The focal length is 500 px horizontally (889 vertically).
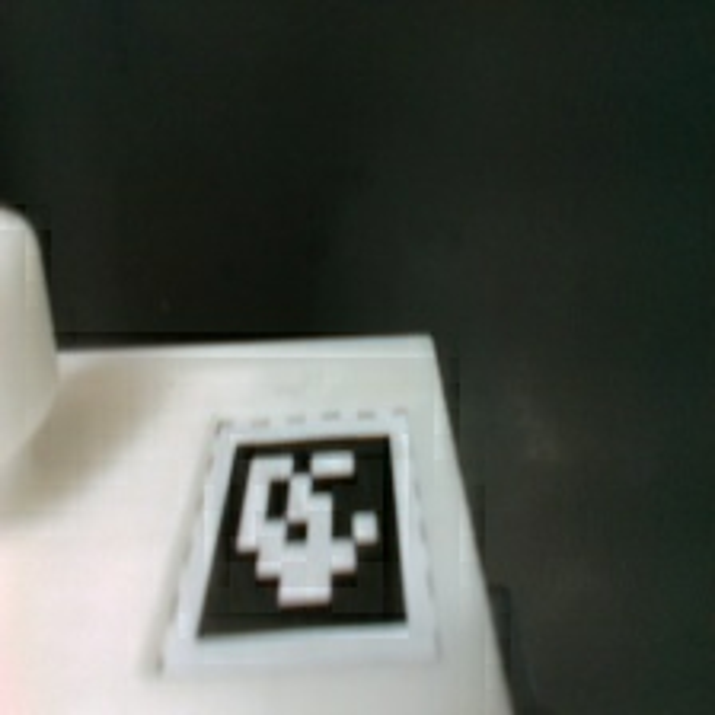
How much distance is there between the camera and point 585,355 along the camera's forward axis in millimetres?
141

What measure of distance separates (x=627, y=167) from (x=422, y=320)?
0.185ft

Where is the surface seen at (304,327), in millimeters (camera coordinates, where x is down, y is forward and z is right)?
(-4, 136, -16)

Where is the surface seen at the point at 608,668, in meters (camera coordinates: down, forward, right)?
(0.059, 0.166, 0.081)

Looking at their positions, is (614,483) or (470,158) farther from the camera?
(614,483)

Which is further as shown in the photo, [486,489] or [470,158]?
[486,489]

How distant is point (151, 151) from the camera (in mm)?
124

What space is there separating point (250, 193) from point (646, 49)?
0.100 meters

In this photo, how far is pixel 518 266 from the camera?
0.135 metres

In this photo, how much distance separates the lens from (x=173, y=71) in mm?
120

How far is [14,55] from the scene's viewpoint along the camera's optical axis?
0.386 feet

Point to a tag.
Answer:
(311, 528)

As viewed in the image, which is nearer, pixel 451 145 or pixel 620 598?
pixel 451 145

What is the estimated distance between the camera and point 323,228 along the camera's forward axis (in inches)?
5.11

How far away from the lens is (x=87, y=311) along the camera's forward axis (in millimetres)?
132

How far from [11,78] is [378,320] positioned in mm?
94

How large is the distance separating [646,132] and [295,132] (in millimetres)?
89

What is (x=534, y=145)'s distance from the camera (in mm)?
128
